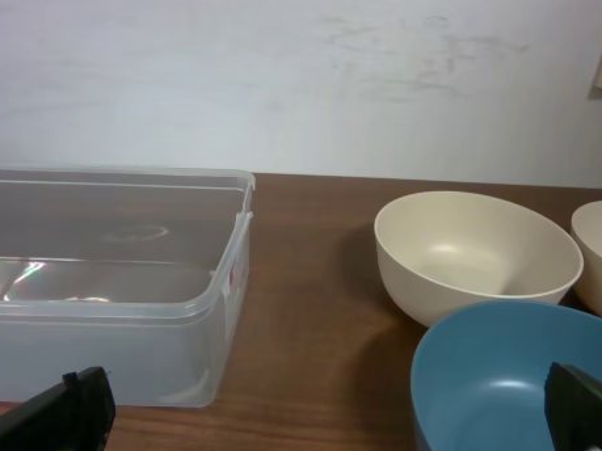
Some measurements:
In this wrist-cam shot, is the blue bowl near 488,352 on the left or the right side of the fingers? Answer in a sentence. Relative to the gripper, the blue bowl near 488,352 is on the right.
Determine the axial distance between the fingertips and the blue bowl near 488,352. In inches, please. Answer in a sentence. Measured along the approach axis, the fingertips are short of the blue bowl near 488,352 by 6.2 in.
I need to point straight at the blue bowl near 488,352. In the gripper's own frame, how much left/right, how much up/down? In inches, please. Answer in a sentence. To center the blue bowl near 488,352 on the tool axis, the gripper moves 4.5 in to the right and 4.8 in down.
